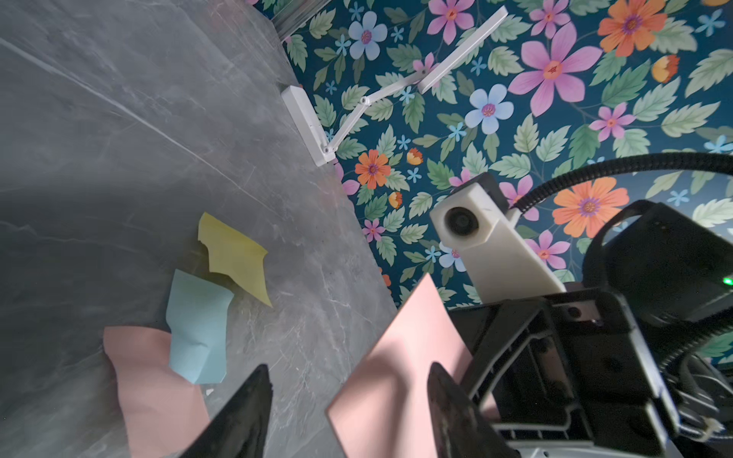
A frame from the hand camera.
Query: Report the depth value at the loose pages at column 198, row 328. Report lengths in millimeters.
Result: 197 mm.
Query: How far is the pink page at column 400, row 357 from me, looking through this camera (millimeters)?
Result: 96 mm.
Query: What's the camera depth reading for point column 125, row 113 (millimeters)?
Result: 204 mm.
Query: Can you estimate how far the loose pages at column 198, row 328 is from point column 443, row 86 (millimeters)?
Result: 603 mm.
